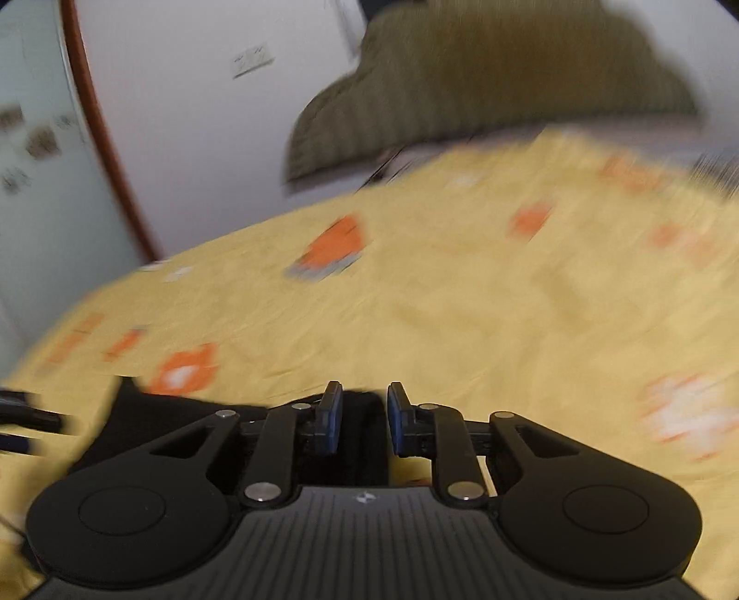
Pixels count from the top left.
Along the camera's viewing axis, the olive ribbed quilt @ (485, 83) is 1041 mm out.
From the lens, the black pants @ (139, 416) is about 239 mm away.
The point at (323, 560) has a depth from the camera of 41 mm.
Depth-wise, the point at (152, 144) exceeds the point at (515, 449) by 1112 mm.
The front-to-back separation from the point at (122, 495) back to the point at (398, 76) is 998 mm.
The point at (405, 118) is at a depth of 1132 mm.
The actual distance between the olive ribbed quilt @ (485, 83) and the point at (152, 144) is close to 1396 mm.
